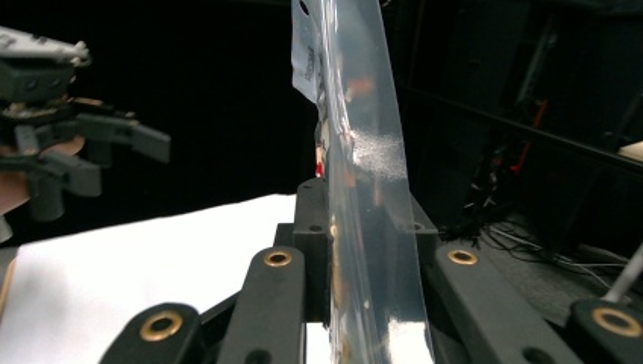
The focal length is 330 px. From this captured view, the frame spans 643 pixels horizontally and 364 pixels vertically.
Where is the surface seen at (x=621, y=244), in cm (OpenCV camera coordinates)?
(144.5, 29.7, 157.0)

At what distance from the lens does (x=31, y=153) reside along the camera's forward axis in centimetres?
22.8

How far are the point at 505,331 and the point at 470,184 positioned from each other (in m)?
1.605

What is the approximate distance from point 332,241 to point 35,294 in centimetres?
48.4

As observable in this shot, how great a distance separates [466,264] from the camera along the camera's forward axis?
0.073 metres

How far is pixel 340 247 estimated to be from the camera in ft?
0.246

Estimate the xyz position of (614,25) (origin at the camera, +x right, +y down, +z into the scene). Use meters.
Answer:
(1.163, -0.624, 1.294)

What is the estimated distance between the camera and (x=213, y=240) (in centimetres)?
51.8

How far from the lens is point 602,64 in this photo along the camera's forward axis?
1326mm

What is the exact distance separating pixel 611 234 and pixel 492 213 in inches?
20.45

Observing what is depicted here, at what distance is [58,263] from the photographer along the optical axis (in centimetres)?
44.2

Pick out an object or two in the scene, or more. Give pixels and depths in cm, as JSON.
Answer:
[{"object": "bag", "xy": [361, 152], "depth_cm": 7.5}]

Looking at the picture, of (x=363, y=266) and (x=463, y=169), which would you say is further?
(x=463, y=169)

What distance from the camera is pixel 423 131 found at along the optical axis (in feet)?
4.762

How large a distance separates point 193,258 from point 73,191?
271 mm

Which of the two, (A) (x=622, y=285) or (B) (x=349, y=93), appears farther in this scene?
(A) (x=622, y=285)

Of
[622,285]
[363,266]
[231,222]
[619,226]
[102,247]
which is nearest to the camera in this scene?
[363,266]

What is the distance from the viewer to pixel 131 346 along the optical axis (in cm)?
5.3
